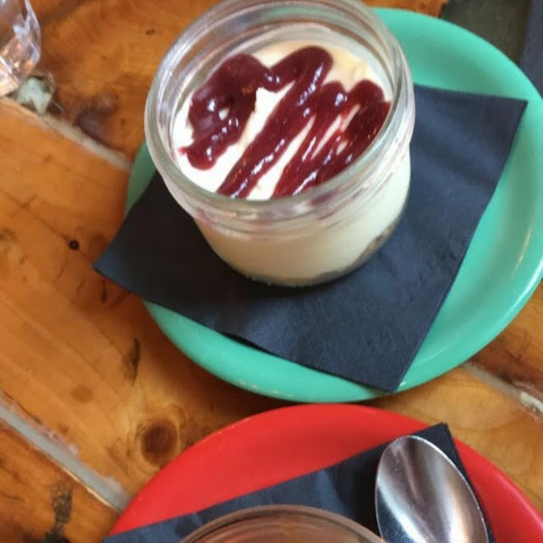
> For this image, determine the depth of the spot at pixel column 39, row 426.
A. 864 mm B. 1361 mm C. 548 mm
C. 548 mm
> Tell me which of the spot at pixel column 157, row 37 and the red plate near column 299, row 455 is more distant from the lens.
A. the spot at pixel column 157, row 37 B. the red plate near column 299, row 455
A. the spot at pixel column 157, row 37
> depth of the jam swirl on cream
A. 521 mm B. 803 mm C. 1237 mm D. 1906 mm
A. 521 mm
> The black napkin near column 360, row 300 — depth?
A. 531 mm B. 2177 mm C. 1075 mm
A. 531 mm
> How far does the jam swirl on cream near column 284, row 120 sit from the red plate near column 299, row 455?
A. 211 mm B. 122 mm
B. 122 mm
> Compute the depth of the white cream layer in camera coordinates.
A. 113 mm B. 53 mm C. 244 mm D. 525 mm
D. 525 mm
